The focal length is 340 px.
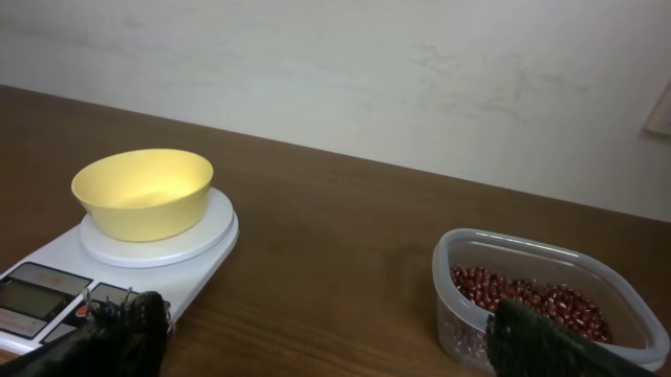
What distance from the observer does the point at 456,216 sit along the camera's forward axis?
49.1 cm

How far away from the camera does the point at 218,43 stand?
23.66 inches

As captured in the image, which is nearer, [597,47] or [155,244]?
[155,244]

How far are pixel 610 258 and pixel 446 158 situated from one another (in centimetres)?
26.8

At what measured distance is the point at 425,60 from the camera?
0.536m

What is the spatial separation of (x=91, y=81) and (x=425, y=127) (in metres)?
0.675

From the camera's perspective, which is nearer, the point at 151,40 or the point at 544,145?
the point at 544,145

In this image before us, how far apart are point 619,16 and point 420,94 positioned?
0.274m

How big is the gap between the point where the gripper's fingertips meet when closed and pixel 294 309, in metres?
0.232

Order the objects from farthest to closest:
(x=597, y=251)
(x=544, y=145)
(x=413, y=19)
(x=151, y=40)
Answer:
(x=151, y=40) → (x=544, y=145) → (x=413, y=19) → (x=597, y=251)

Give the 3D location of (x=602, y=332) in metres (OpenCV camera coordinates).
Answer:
(0.221, 0.118, 0.276)

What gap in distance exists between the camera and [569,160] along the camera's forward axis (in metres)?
0.549

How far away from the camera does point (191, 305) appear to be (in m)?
0.302

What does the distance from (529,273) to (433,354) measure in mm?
120

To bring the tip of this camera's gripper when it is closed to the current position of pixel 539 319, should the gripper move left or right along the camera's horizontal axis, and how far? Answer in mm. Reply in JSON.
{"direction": "right", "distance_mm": 47}

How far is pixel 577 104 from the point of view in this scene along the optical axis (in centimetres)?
51.2

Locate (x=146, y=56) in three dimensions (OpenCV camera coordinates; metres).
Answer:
(-0.355, -0.252, 0.643)

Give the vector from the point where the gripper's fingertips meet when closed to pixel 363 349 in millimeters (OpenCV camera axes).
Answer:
(26, 100, 188)

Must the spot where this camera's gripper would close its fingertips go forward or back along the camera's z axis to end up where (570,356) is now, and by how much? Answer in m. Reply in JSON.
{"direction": "back", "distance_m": 0.029}

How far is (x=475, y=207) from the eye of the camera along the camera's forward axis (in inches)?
20.46

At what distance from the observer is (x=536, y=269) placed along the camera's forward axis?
0.315 metres

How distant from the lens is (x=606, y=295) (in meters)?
0.290

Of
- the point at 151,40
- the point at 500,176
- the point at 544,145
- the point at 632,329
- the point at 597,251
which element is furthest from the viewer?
the point at 151,40

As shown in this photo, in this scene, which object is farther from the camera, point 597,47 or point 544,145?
point 544,145

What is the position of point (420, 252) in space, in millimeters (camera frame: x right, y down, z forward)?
(106, 78, 407)

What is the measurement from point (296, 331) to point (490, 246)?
0.193 metres

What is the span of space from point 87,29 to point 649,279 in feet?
3.226
